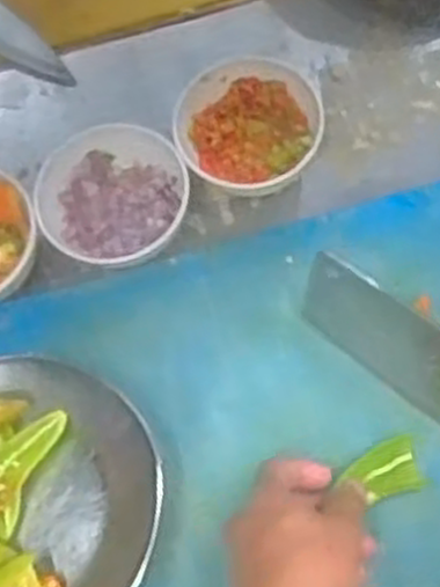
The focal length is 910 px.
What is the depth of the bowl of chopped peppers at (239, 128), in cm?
68.3
